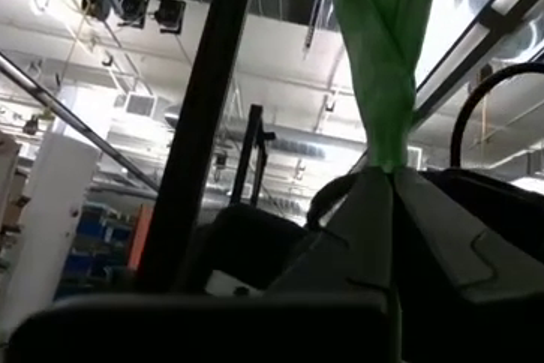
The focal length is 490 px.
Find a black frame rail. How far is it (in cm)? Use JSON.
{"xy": [228, 17], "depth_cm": 51.2}
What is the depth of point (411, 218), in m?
0.081
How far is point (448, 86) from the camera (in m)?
2.519
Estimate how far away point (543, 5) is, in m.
1.849
